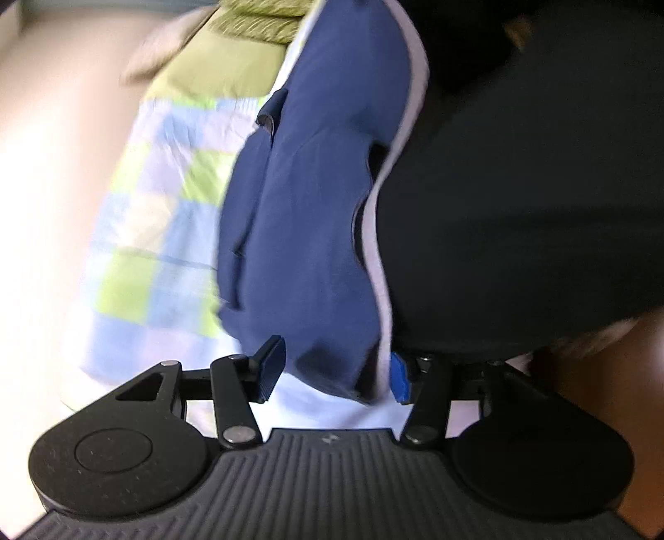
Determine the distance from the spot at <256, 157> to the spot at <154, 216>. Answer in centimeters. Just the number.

41.8

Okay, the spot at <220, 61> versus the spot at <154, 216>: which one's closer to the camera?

spot at <154, 216>

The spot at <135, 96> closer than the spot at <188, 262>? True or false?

False

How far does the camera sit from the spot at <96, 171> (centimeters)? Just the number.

92.7

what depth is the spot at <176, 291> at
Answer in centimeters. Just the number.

68.4

